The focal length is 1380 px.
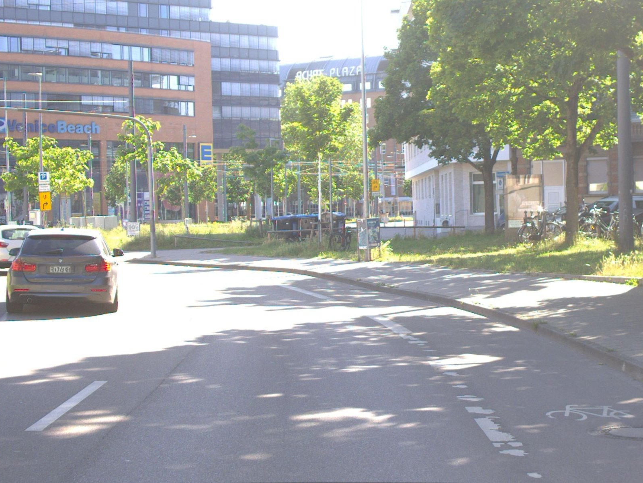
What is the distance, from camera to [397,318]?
67.3ft

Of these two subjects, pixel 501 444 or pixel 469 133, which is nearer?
pixel 501 444

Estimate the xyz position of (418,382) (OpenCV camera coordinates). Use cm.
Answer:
(89, 129, 1270)

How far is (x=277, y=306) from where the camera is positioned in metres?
23.7

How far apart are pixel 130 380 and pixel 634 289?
11982 millimetres

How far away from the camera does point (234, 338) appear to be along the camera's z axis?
17.3 m

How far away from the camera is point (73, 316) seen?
69.3 ft

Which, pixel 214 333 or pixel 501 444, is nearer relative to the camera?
pixel 501 444

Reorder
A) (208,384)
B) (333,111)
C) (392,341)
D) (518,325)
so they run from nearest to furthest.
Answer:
(208,384) → (392,341) → (518,325) → (333,111)

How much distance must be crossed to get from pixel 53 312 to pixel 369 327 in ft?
19.1

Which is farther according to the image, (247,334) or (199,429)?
(247,334)

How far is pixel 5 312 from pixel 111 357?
773 cm

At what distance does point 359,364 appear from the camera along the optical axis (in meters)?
14.2

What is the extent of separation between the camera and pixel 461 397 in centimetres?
1155

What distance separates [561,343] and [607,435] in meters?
7.11

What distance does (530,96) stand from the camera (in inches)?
1722

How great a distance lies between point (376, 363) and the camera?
14516 mm

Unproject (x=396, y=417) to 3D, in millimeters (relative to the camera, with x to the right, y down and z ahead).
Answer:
(571, 1323, 10404)

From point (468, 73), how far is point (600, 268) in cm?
1141

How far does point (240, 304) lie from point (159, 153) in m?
41.4

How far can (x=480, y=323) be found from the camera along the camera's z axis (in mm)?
19826

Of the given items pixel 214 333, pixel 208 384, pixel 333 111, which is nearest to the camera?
pixel 208 384

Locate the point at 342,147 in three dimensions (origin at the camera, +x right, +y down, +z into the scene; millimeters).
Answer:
(730, -3331, 48884)
